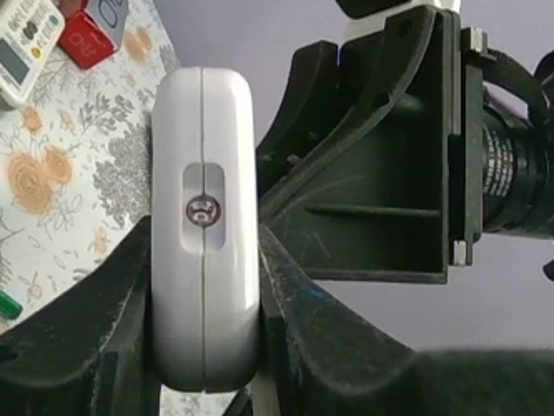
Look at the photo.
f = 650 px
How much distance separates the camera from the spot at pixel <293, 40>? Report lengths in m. 0.789 meters
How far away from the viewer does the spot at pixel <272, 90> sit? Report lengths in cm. 80.9 centimeters
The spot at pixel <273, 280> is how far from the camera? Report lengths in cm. 10.6 centimeters
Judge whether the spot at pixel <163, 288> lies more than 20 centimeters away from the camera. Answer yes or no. no
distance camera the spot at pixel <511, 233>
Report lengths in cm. 30.8 centimeters
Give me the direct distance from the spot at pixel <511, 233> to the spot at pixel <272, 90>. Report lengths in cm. 53.7 centimeters
